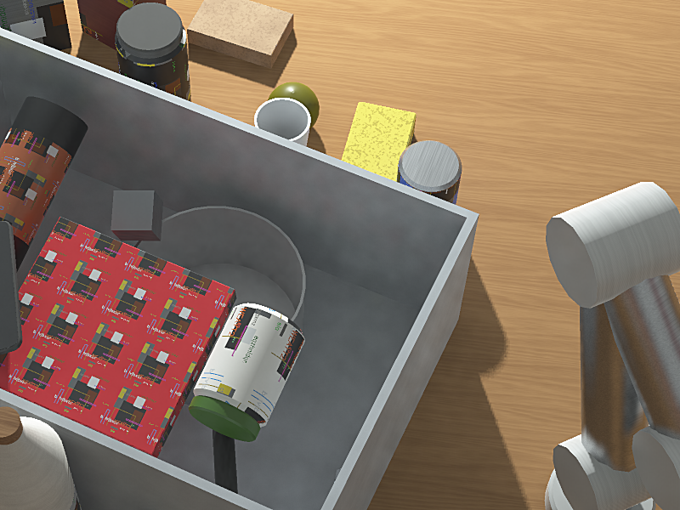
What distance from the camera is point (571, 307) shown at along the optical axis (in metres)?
1.755

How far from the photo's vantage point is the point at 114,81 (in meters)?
1.638

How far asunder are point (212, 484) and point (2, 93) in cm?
62.1

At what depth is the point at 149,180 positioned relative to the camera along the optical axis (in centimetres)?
177.6

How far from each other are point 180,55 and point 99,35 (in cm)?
19.2

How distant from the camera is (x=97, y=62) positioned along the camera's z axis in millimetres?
1932

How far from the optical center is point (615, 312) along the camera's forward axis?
1342 mm

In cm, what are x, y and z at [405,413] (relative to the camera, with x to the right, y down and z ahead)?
(7.0, 17.1, 160.4)

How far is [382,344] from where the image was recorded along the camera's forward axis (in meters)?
1.716

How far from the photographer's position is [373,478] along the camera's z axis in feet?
5.124

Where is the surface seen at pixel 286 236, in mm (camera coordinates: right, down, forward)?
(-60, -20, 1654)

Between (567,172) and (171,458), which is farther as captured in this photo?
(567,172)

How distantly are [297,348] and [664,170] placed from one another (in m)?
0.622

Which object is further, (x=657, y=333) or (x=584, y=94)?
(x=584, y=94)

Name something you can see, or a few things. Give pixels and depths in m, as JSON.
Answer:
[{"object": "block", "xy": [137, 215], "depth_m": 1.607}, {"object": "jar", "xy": [154, 48], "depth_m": 1.765}]

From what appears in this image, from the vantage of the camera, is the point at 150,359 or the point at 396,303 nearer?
the point at 150,359

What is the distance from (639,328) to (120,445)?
1.619 feet

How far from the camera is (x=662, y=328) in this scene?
1.338 metres
